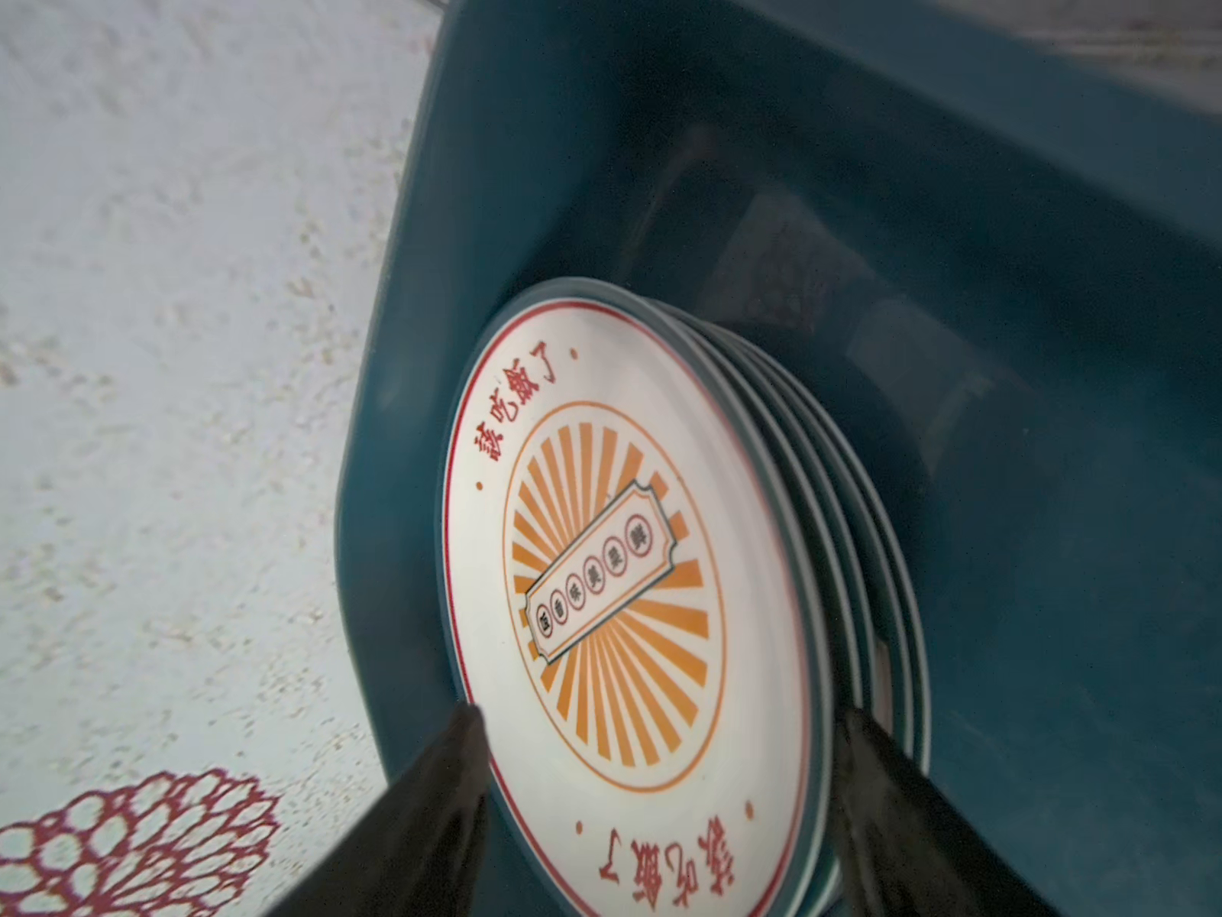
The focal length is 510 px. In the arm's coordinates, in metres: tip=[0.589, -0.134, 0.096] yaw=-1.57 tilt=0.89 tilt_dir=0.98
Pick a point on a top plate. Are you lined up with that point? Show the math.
Top plate: at (640, 635)
Spot straight below the gripper: (740, 690)
Offset right in the picture ≈ -0.037 m
Offset up in the picture ≈ 0.001 m
Picture right, in the arm's axes = (cos(yaw), sin(yaw)) = (cos(-1.57), sin(-1.57)) = (0.001, -1.000)
Picture up, in the arm's axes = (-sin(yaw), cos(yaw)) = (1.000, 0.001)
Move = offset right × picture right + offset up × picture up = -0.037 × (0.001, -1.000) + 0.001 × (1.000, 0.001) = (0.001, 0.037) m
Target = tip + move = (0.589, -0.134) + (0.001, 0.037) = (0.590, -0.097) m
Length of the move = √(0.001² + 0.037²) = 0.037 m
Lined up (within 0.02 m)? 0.037 ≥ 0.02, so no
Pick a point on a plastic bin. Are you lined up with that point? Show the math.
Plastic bin: at (1098, 456)
Spot straight below the gripper: (740, 690)
Offset right in the picture ≈ 0.056 m
Offset up in the picture ≈ 0.048 m
Picture right, in the arm's axes = (cos(yaw), sin(yaw)) = (cos(-1.57), sin(-1.57)) = (0.001, -1.000)
Picture up, in the arm's axes = (-sin(yaw), cos(yaw)) = (1.000, 0.001)
Move = offset right × picture right + offset up × picture up = 0.056 × (0.001, -1.000) + 0.048 × (1.000, 0.001) = (0.048, -0.056) m
Target = tip + move = (0.589, -0.134) + (0.048, -0.056) = (0.637, -0.190) m
Length of the move = √(0.048² + (-0.056)²) = 0.074 m
Lined up (within 0.02 m)? 0.074 ≥ 0.02, so no
